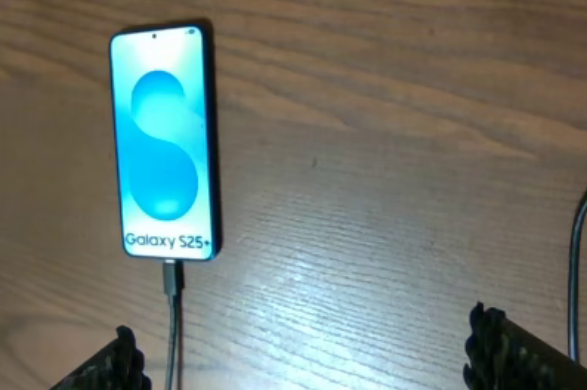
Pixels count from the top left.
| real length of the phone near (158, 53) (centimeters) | 15.7 |
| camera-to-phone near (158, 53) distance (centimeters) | 31.6 |
